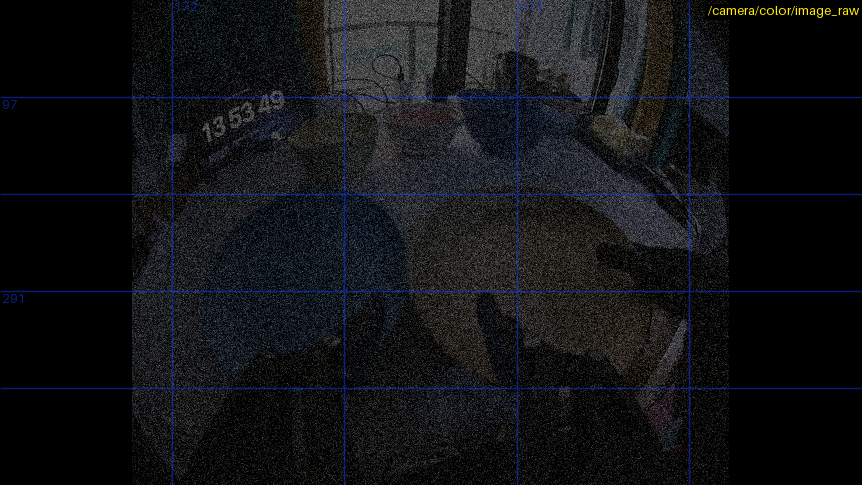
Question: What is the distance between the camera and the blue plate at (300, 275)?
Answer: Around 17.3 cm

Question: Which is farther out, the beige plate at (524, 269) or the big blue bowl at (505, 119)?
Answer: The big blue bowl

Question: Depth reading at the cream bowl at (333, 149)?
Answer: Around 21.0 cm

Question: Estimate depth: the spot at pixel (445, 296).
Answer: Around 14.6 cm

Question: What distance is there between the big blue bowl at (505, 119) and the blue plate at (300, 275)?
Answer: Around 28.9 cm

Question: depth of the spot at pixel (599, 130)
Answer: Around 36.9 cm

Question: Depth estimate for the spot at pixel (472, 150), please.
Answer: Around 33.8 cm

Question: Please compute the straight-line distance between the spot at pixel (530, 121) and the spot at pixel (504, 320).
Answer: Around 26.1 cm

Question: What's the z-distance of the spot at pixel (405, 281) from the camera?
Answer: Around 15.5 cm

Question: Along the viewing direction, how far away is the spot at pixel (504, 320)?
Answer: Around 9.1 cm

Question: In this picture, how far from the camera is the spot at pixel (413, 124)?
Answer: Around 34.5 cm

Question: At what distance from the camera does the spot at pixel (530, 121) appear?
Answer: Around 24.4 cm

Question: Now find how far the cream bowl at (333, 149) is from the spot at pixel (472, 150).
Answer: Around 21.7 cm

